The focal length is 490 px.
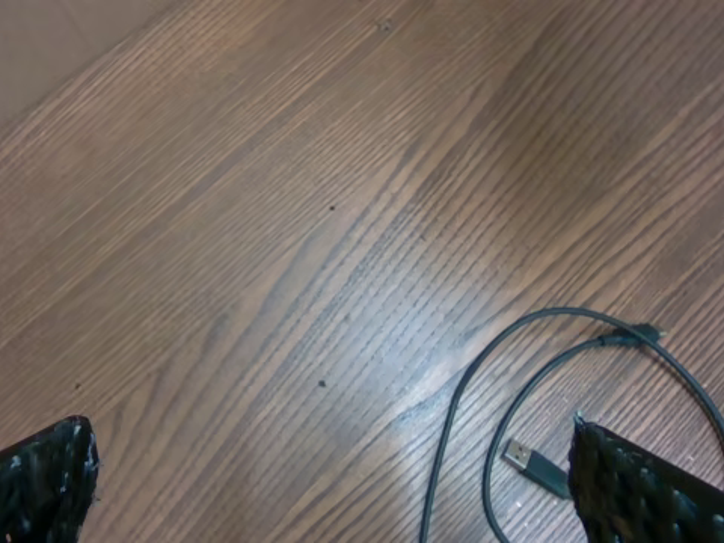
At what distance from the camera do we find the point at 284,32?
0.405m

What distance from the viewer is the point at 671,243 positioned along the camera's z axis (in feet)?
1.057

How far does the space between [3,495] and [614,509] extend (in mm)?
95

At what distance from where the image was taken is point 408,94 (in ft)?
1.230

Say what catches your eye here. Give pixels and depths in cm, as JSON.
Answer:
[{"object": "flat metal-tipped plug", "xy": [537, 468], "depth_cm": 27.5}, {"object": "smaller plug", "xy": [649, 332], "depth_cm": 30.0}]

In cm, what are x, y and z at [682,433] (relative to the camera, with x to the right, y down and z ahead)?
(18.0, 9.1, 28.1)

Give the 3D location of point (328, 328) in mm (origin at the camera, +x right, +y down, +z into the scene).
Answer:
(-22, 36, 312)

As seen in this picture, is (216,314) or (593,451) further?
(216,314)

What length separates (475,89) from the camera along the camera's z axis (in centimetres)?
37.3

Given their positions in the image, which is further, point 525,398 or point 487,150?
point 487,150

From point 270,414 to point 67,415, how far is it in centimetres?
13.2

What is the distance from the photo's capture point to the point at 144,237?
34.3 centimetres

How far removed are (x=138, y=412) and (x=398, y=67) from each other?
0.312m

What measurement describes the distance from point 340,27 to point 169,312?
26.7 cm

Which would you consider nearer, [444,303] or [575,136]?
[444,303]

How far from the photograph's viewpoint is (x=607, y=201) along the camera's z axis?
33.5 cm

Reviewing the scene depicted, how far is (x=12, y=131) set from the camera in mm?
385

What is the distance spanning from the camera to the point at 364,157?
0.357m
